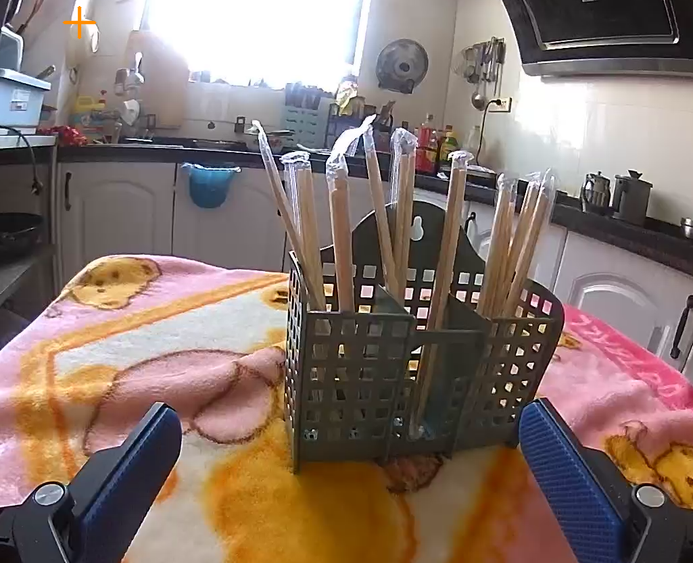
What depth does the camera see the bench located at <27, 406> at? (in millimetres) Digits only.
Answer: 224
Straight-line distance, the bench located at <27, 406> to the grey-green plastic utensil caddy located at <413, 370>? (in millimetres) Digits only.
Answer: 274
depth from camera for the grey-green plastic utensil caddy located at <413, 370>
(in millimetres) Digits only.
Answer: 254
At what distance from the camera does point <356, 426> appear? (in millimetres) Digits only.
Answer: 246
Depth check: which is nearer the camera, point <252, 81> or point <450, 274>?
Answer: point <450, 274>
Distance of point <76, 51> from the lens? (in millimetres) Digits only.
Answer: 1236
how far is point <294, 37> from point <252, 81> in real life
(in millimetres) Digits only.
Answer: 334
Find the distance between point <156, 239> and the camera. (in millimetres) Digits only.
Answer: 1316
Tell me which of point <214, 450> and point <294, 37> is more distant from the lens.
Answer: point <294, 37>
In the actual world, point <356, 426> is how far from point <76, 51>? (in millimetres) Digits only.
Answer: 1803
